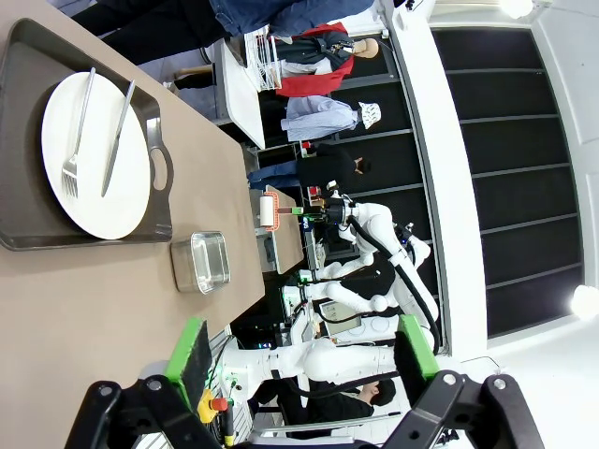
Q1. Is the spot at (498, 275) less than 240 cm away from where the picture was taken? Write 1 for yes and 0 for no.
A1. 0

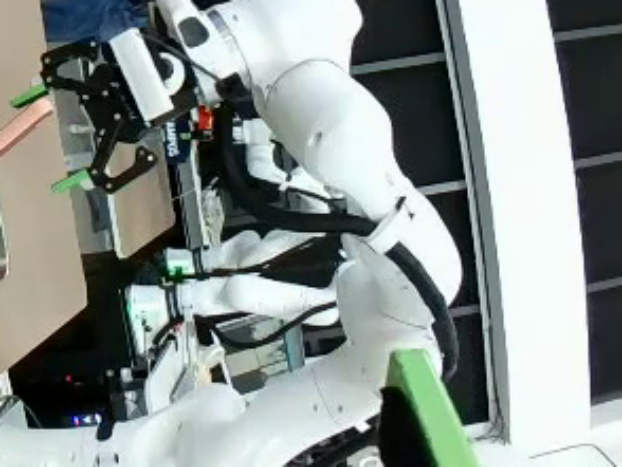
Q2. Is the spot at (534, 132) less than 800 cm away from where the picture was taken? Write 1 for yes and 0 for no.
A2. 1

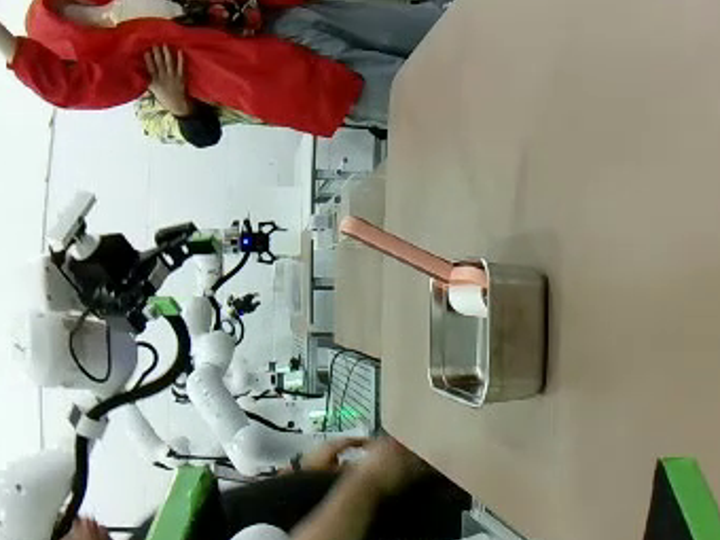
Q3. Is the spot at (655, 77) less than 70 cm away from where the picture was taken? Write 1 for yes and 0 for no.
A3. 1

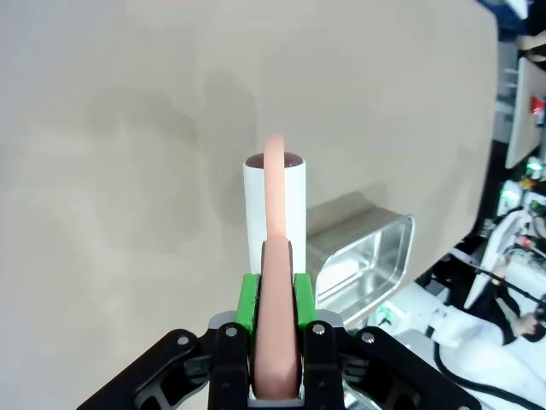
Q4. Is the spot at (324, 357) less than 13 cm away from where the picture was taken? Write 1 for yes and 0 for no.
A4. 1

